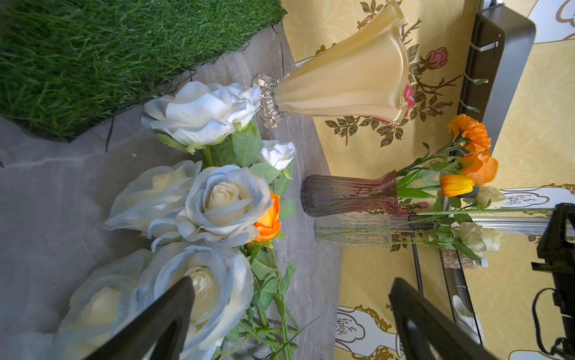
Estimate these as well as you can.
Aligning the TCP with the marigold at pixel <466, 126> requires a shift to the right.
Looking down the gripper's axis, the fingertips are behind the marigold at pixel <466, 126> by 28.0 centimetres.
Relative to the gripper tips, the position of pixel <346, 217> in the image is higher.
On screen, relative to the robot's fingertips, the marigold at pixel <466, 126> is higher.
